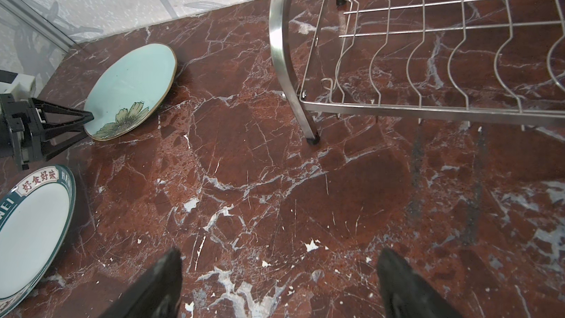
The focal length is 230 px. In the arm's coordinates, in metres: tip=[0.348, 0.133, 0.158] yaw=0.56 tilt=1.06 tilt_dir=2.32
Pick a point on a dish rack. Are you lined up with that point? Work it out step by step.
Dish rack: at (484, 48)
Where the gripper would land if it went straight down: (328, 272)
Error right in the image ≈ 0.202 m
Error up in the image ≈ 0.199 m
Image right, in the arm's axes = (cos(yaw), sin(yaw)) = (cos(0.56), sin(0.56)) = (0.847, 0.531)
Image up, in the arm's axes = (-sin(yaw), cos(yaw)) = (-0.531, 0.847)
Move = error right × image right + error up × image up = 0.202 × (0.847, 0.531) + 0.199 × (-0.531, 0.847) = (0.065, 0.276) m
Goal = tip + move = (0.348, 0.133) + (0.065, 0.276) = (0.413, 0.409) m
Distance to move = √(0.065² + 0.276²) = 0.284 m
Lined up (within 0.02 m)? 0.284 ≥ 0.02, so no
